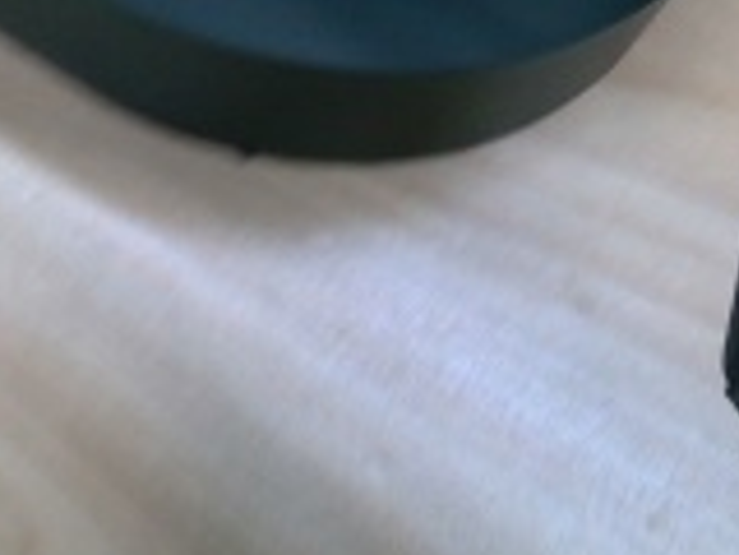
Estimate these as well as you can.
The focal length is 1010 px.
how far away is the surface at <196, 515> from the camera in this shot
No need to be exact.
6 inches
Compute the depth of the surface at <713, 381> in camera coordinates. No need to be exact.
7 inches
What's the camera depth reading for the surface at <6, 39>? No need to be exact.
6 inches
